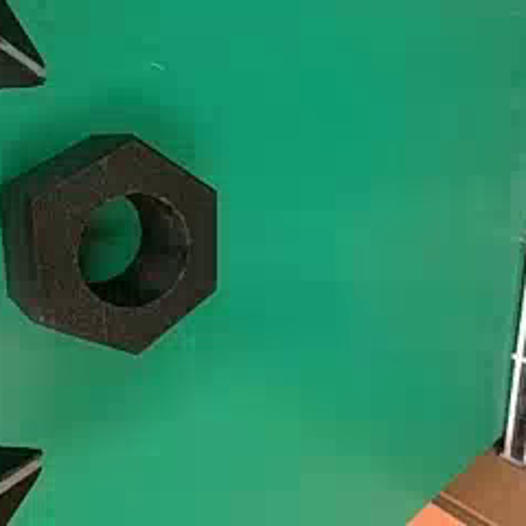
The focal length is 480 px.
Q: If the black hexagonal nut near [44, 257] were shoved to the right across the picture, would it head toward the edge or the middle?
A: the middle
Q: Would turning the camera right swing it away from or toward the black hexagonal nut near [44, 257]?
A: away from
